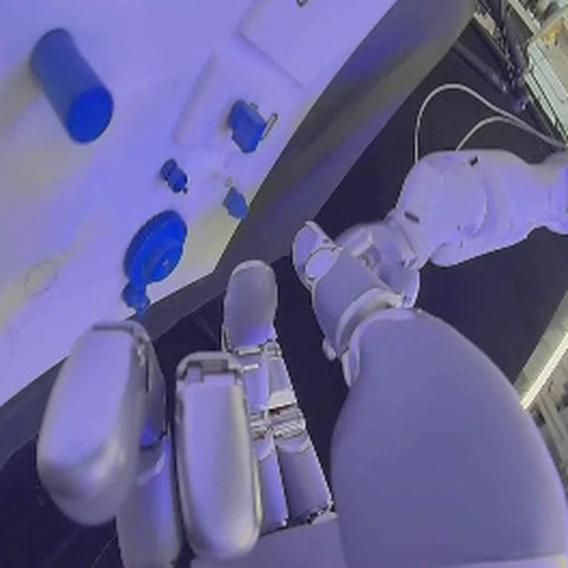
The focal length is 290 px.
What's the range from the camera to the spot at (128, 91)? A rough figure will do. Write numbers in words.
one hundred twenty-six millimetres

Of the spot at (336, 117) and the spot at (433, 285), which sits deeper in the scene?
the spot at (433, 285)

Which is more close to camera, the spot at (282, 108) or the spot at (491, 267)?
the spot at (282, 108)

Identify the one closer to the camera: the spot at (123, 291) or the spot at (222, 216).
the spot at (123, 291)

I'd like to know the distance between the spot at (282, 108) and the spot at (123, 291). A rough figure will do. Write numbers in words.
one hundred ninety millimetres

